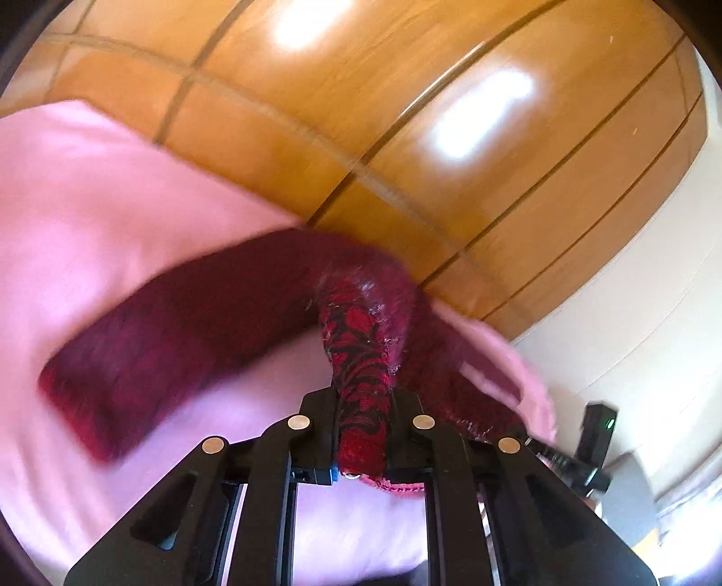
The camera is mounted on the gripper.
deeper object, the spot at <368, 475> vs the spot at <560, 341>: the spot at <560, 341>
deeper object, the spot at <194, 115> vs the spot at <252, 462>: the spot at <194, 115>
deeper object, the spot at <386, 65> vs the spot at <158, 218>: the spot at <386, 65>
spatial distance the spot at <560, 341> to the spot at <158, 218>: 57.4 inches
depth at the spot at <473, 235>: 28.8 inches
